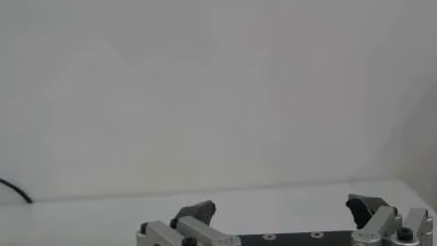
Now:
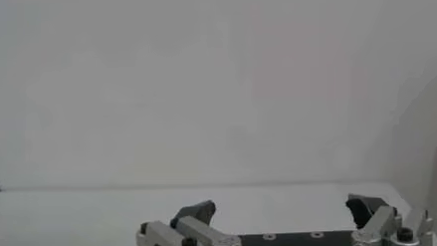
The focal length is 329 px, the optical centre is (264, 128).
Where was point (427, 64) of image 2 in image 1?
[432, 65]
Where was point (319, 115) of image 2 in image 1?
[331, 118]
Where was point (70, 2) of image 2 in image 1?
[96, 23]
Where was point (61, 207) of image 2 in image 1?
[93, 215]
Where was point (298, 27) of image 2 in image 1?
[309, 36]
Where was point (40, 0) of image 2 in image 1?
[68, 22]
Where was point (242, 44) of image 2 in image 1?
[257, 54]
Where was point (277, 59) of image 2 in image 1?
[290, 67]
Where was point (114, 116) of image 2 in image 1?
[139, 127]
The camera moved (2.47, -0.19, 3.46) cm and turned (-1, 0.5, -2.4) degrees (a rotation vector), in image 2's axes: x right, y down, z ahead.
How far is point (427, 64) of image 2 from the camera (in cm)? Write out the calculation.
In image 1: (432, 65)
Lens distortion: small
With the camera's turn undone = (432, 65) rotated by (1, -0.5, 2.4) degrees = (432, 66)
Shift in x = 432 - 427 = 5 px, too small to triangulate
Depth by eye ≈ 54.8 cm
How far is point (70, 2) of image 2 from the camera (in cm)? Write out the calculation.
In image 1: (96, 23)
Lens distortion: small
With the camera's turn undone = (96, 23) rotated by (1, -0.5, 2.4) degrees = (96, 9)
Shift in x = 96 - 70 = 26 px
Pixels from centre = 96 - 264 = -168 px
Depth = (focal length · move right - pixels from centre · move ahead) / shift = (329 · 2.47 - (-168) · 3.46) / 26 = (812.63 - (-581.28)) / 26 = 1393.91 / 26 = 53.6 cm
